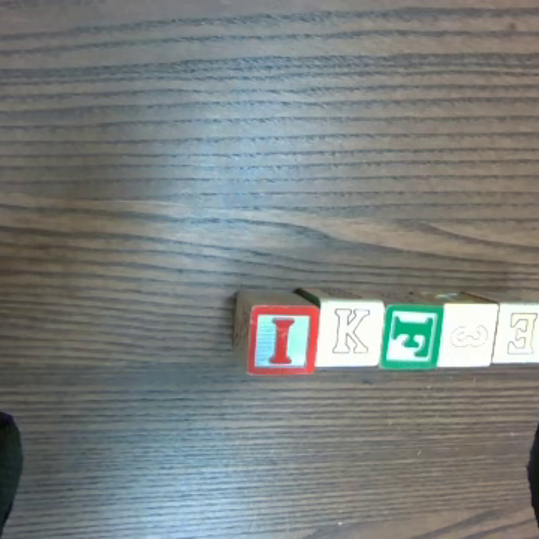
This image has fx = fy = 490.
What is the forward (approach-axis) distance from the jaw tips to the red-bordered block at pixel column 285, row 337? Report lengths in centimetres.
Roughly 9.9 cm ahead of the tips.
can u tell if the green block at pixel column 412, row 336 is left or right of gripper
The answer is right.
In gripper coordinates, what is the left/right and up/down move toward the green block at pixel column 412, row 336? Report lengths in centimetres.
It's 6.5 cm right and 5.0 cm down.
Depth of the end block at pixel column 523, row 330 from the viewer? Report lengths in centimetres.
23.3 cm.
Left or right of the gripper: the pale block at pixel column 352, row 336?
I'm going with right.
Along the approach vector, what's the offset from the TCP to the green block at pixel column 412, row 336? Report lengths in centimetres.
11.2 cm along the approach axis.
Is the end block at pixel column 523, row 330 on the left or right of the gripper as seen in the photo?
From what I can see, right.
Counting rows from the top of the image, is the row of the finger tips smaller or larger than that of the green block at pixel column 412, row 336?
The row number is larger for the finger tips.
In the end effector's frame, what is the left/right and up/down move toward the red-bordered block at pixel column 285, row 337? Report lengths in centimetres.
You'd move 0.8 cm right and 4.2 cm down.
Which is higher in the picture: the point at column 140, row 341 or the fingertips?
The point at column 140, row 341 is higher in the picture.
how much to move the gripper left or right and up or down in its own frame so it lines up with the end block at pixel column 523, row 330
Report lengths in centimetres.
The alignment correction needed for the end block at pixel column 523, row 330 in the gripper frame is 12.3 cm right and 5.6 cm down.
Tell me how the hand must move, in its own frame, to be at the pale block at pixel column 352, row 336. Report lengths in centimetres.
It's 3.7 cm right, 4.6 cm down and 10.6 cm forward.
